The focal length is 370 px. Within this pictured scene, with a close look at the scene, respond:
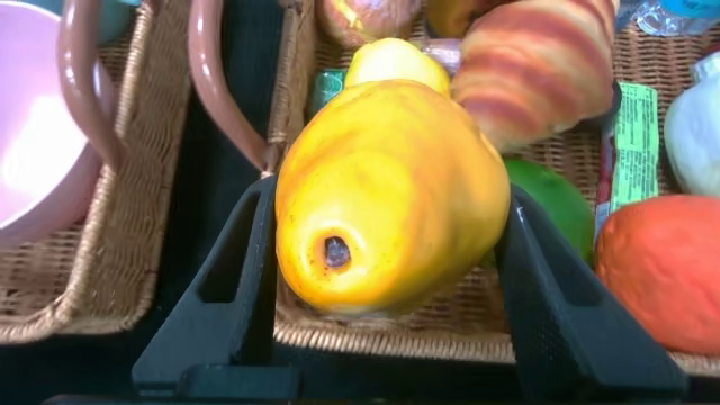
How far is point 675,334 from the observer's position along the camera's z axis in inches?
6.42

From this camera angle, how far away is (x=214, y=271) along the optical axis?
0.323 feet

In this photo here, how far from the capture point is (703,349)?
0.162 metres

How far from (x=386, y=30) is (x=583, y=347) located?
9.33 inches

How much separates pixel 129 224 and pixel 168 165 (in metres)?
0.057

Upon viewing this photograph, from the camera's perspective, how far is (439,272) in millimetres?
93

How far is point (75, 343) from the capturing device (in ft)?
0.775

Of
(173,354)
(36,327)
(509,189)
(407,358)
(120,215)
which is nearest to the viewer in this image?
(173,354)

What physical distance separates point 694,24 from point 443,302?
10.91 inches

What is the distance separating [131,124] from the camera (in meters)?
0.215

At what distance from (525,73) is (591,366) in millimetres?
148

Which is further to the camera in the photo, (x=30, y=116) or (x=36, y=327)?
(x=30, y=116)

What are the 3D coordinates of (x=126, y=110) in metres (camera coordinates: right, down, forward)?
(-0.134, -0.055, 0.210)

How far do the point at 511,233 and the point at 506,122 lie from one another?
90 millimetres

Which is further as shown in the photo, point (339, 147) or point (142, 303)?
point (142, 303)

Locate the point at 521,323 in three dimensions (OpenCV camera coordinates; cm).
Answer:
(4.7, 3.4, 10.5)

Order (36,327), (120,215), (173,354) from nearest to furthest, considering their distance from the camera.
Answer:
1. (173,354)
2. (36,327)
3. (120,215)

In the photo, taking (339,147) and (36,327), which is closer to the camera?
(339,147)

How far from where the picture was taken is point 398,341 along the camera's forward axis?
0.558 ft

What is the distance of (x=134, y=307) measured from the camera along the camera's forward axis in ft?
0.756

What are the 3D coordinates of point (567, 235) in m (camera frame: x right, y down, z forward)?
(0.106, 0.015, 0.183)

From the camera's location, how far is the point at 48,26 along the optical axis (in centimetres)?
21.2

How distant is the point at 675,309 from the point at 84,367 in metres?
0.329
